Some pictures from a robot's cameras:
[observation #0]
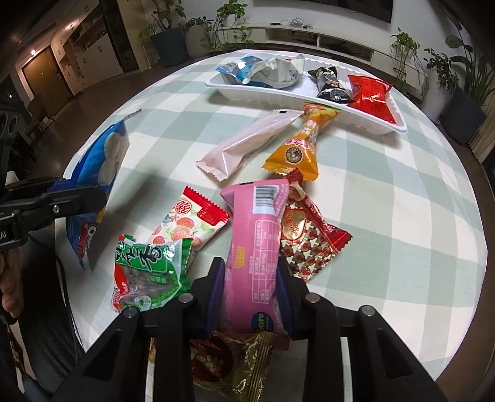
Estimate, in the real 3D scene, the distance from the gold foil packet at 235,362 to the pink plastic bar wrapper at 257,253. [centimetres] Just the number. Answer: 6.2
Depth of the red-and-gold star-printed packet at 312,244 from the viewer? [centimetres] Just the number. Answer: 11.5
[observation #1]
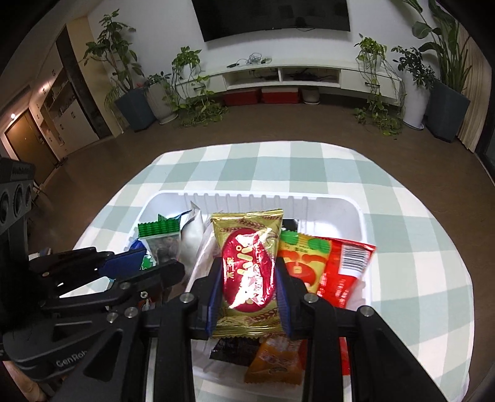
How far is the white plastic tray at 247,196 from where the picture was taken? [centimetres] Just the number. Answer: 22.3
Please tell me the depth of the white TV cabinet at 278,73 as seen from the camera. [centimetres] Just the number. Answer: 138.5
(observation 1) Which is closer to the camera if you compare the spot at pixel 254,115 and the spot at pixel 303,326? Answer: spot at pixel 303,326
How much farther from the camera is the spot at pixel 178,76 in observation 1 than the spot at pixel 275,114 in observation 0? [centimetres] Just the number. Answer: 141.9
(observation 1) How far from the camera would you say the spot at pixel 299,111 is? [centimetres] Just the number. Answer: 155.7
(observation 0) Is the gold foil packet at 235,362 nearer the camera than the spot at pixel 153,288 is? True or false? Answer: True.
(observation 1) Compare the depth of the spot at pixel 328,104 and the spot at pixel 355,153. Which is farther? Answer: spot at pixel 328,104
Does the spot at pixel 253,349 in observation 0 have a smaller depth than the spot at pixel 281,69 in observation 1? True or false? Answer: True.
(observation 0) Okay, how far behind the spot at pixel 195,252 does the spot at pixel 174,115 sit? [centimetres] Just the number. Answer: 9.7
